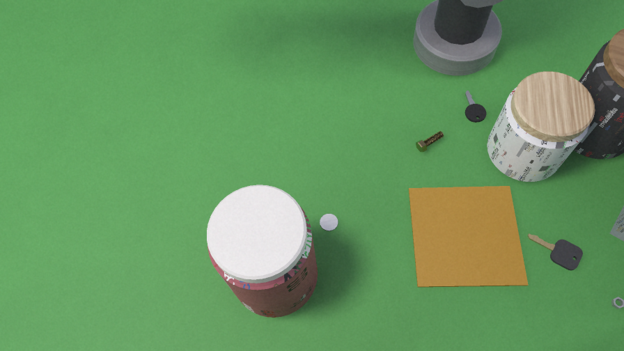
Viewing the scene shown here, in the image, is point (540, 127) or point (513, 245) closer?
point (540, 127)

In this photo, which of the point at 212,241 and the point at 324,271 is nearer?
the point at 212,241

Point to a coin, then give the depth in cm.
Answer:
[329, 222], 55.6 cm

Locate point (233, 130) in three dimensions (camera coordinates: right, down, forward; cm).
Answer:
(-9.2, -5.3, 61.5)

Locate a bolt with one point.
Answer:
(428, 141)

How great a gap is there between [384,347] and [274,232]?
17.7 centimetres

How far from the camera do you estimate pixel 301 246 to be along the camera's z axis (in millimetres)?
406

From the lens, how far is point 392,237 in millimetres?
547

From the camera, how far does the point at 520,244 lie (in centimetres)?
53.3

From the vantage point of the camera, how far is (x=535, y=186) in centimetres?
56.3

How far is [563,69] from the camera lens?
0.63 m

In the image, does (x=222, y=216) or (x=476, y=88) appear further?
(x=476, y=88)

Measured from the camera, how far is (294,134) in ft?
2.00

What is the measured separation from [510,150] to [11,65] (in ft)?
2.04

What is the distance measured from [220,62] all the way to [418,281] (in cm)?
36.2

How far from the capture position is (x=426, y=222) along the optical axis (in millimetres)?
549

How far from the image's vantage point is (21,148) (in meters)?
0.62

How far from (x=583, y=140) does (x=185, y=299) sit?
0.45 meters

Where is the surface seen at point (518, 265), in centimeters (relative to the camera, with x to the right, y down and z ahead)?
(20.7, 9.1, 52.3)

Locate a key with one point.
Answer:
(561, 252)

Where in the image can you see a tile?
[466,237]
